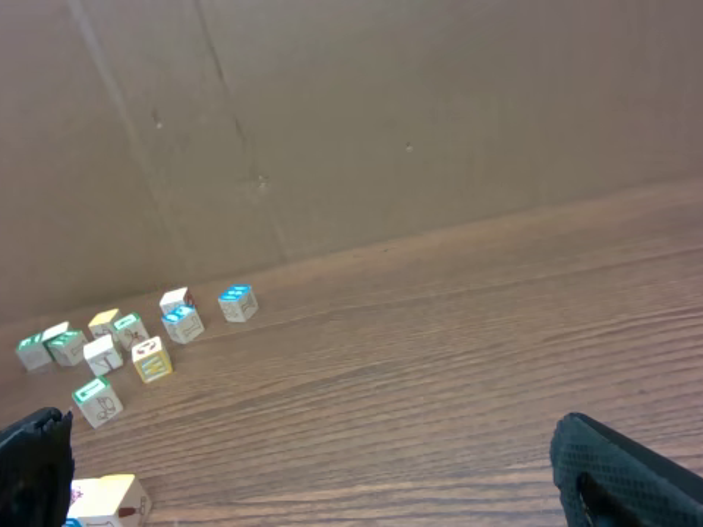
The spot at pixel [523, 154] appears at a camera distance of 577 millimetres.
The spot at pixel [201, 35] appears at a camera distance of 533 millimetres.
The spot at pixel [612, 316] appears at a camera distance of 391 millimetres.
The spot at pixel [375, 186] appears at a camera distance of 603 millimetres.
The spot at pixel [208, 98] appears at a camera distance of 563 millimetres.
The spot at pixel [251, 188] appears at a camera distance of 611 millimetres.
